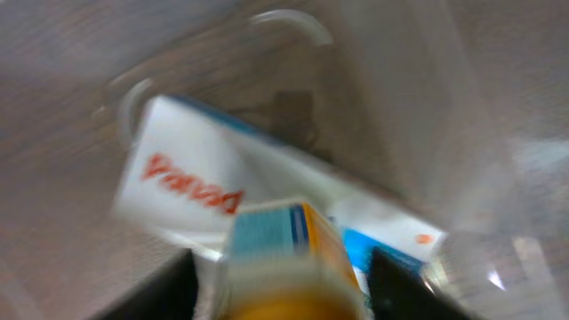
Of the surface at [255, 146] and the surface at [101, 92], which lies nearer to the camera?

surface at [255, 146]

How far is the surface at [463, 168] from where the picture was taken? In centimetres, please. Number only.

13.4

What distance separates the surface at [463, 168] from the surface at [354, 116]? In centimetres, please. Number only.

5.8

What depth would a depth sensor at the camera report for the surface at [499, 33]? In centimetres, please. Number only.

12.2

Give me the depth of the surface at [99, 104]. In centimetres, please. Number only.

13.2

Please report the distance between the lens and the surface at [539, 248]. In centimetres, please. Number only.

14.1

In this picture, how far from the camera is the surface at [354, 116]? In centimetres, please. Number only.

13.0

